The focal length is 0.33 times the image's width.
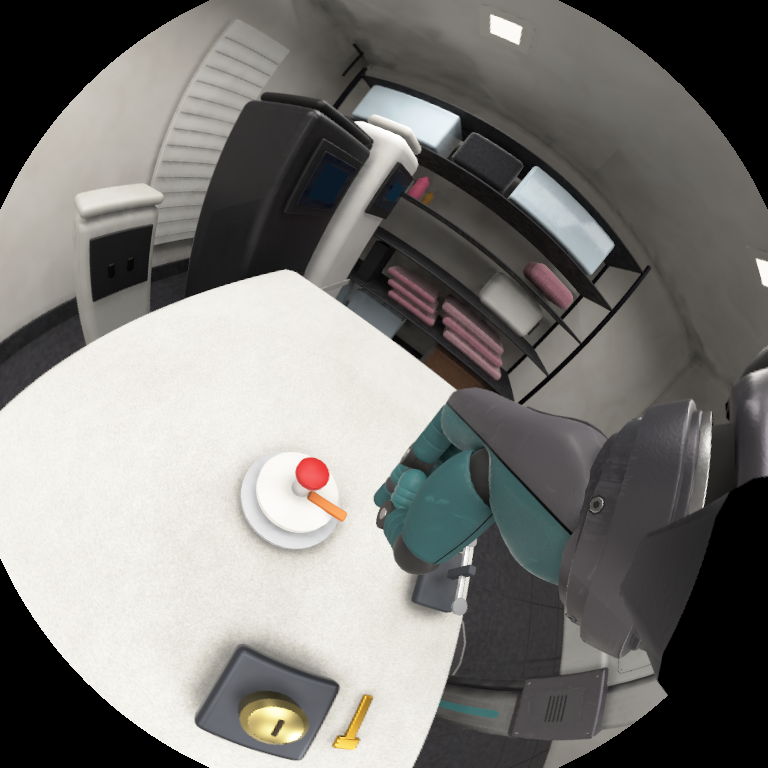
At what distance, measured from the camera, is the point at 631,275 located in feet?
4.90

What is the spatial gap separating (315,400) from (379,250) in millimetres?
1547

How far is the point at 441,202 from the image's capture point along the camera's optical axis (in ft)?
6.10

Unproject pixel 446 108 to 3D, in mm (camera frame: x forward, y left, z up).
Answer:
(976, -437, 1925)

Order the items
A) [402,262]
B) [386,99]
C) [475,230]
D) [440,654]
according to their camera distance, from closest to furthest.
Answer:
[440,654], [386,99], [475,230], [402,262]

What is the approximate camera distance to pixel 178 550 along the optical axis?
0.676 ft

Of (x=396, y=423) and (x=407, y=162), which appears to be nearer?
(x=396, y=423)

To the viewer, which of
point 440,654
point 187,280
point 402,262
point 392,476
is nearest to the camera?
point 392,476

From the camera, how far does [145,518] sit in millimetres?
201

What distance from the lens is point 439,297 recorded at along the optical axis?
2.33 m

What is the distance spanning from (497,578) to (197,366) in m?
2.12

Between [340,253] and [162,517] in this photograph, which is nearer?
[162,517]

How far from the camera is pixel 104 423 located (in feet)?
0.74

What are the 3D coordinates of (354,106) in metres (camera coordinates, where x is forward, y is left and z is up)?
(1.455, 0.301, 2.829)

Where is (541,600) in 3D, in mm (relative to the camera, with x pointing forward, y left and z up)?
(1329, -1374, -1888)

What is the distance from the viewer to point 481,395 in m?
0.11

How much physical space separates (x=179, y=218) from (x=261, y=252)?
140.3cm

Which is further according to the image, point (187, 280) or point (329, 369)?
point (187, 280)

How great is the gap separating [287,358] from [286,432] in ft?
0.66

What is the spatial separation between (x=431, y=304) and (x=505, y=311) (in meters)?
0.59

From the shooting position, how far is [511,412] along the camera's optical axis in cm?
8.1

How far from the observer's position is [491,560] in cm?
145.3

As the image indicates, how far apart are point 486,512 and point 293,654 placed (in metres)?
0.38
